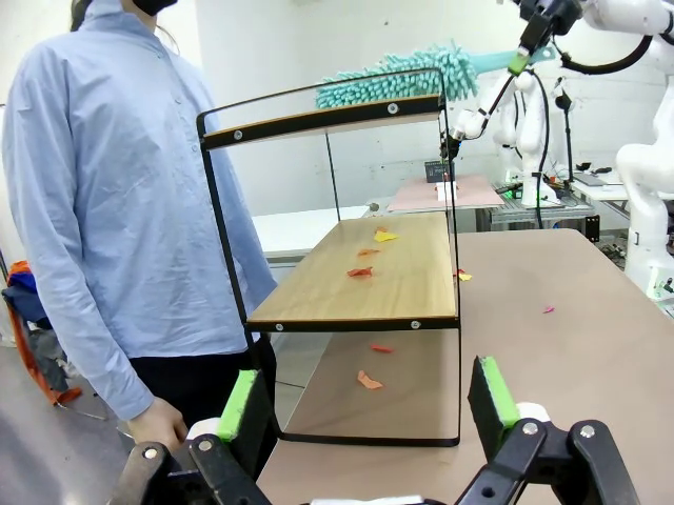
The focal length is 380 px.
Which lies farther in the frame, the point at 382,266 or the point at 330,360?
the point at 330,360

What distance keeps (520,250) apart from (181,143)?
0.78 meters

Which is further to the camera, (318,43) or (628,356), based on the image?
(318,43)

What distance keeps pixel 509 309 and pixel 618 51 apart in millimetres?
3626

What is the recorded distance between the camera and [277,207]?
2.63 meters

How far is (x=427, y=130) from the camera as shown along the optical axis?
10.441 ft

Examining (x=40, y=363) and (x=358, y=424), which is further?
(x=40, y=363)

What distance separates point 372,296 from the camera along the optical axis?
0.38 metres

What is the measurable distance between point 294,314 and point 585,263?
2.310 feet

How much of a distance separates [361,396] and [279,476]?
15.9cm

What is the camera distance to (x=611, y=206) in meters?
1.63

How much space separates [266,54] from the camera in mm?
2429

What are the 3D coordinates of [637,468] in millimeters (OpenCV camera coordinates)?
(297, 199, 263)

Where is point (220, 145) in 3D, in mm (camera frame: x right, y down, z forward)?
(-107, -109, 305)

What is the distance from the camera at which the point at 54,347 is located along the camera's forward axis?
148.7 centimetres

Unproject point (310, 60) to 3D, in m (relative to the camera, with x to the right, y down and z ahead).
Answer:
(-0.314, -1.936, 3.108)

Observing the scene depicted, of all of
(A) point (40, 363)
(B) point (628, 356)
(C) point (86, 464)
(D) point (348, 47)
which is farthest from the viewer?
(D) point (348, 47)

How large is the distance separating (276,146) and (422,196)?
1168 millimetres

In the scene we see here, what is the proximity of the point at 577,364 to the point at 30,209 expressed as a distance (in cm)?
72.8

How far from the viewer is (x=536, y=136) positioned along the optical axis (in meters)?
1.64

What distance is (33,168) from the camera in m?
0.33

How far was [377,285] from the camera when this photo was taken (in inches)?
15.75

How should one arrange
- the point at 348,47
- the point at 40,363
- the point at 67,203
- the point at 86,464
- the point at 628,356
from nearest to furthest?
the point at 67,203
the point at 628,356
the point at 86,464
the point at 40,363
the point at 348,47
